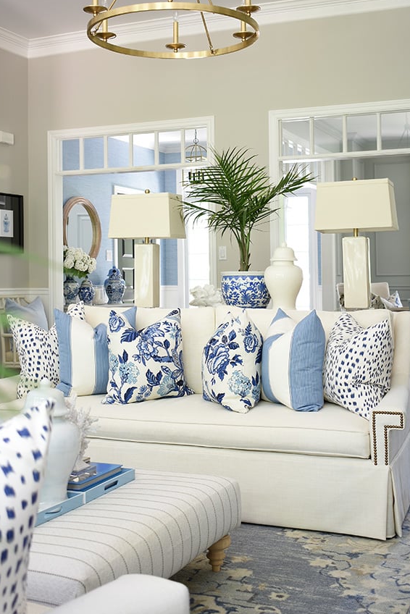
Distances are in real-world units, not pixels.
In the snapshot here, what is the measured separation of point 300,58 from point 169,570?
4.47 m

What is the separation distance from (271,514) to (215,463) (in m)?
0.30

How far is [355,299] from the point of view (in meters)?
3.90

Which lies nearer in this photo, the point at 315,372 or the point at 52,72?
the point at 315,372

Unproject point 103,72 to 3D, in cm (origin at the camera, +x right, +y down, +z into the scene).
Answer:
(-86, -198, 620)

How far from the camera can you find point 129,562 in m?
1.86

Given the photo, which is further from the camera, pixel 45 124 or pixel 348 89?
pixel 45 124

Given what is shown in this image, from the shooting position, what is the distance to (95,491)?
227 cm

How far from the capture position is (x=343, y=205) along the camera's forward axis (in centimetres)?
378

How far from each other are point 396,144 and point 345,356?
8.02 m

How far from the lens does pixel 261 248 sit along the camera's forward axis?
18.9ft

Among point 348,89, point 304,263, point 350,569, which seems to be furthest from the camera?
point 304,263

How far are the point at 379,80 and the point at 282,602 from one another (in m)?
4.14

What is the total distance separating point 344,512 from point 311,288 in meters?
6.30

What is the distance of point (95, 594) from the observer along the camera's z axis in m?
0.96

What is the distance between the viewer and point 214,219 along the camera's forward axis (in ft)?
14.3

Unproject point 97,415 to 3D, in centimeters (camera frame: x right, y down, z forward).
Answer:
(-48, 48, 333)

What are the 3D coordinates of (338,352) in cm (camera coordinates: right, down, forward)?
(57, 19, 317)

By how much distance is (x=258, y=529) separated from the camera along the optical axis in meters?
2.99

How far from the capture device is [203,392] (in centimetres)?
354

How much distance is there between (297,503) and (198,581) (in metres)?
0.65

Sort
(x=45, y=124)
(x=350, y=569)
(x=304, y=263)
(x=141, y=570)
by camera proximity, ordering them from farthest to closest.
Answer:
1. (x=304, y=263)
2. (x=45, y=124)
3. (x=350, y=569)
4. (x=141, y=570)

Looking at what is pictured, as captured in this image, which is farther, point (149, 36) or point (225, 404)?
point (149, 36)
